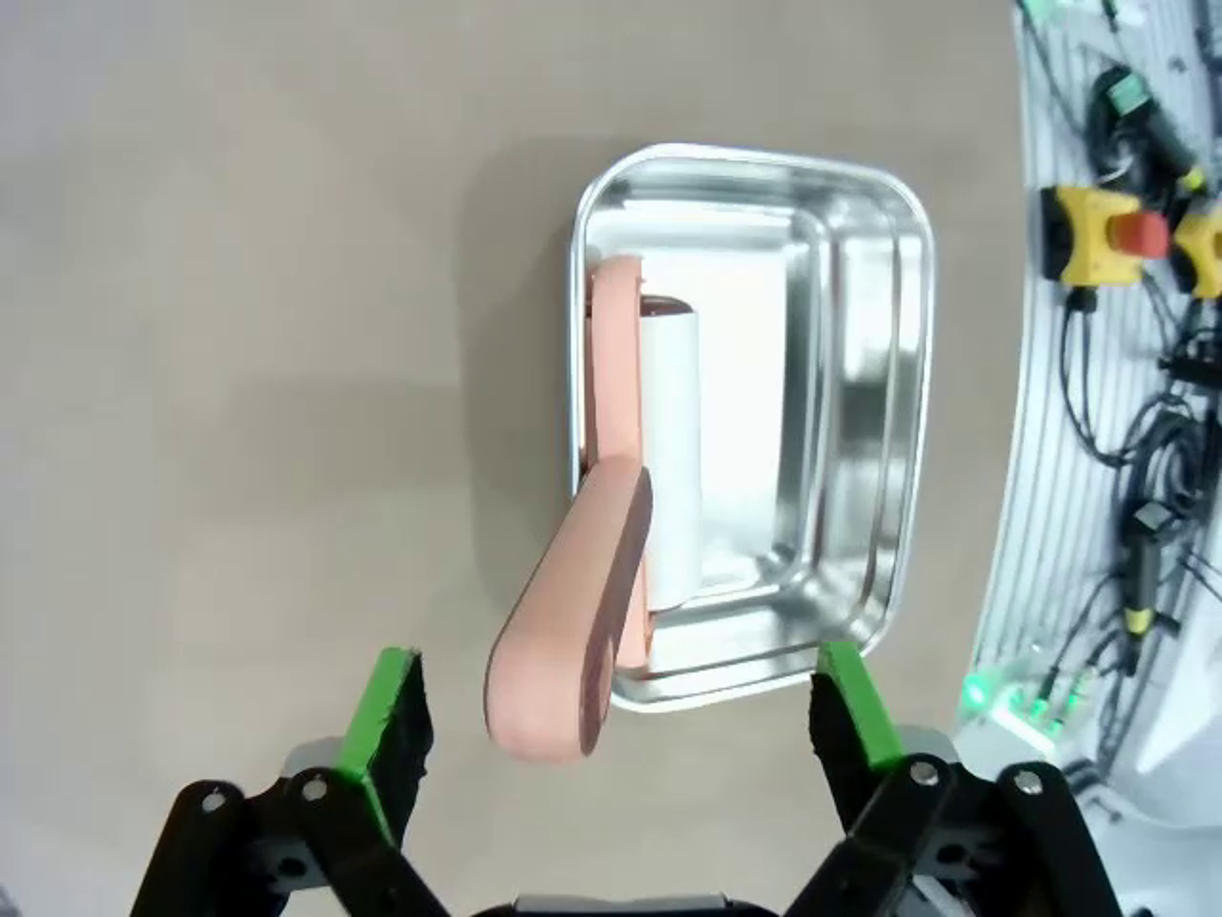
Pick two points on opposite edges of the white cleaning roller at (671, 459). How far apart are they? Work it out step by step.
Actual size: about 10.1 cm
Endpoints: (668, 298), (675, 604)
Apparent size = sqrt((675 - 668)^2 + (604 - 298)^2) = 306 px
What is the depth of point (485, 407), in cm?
24.4
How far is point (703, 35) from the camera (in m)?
0.23
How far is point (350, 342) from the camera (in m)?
0.23
